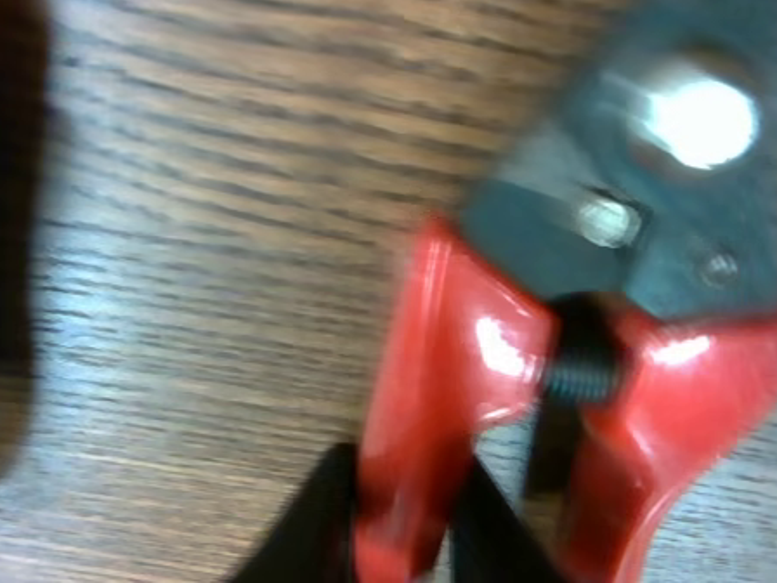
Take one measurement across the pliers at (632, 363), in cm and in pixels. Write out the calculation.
Real size ≈ 5.3 cm
Edge pixels: (450, 219), (734, 444)
Size in the image = √((734 - 450)² + (444 - 219)²) = 362 px
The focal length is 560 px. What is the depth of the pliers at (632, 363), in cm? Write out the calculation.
Distance = focal length · real size / size in the image = 560 · 5.3 / 362 = 8.2 cm
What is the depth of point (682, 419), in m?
0.079
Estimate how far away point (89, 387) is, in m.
0.089
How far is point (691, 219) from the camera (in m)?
0.074
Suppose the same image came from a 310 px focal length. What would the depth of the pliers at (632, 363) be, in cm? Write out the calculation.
Distance = focal length · real size / size in the image = 310 · 5.3 / 362 = 4.5 cm
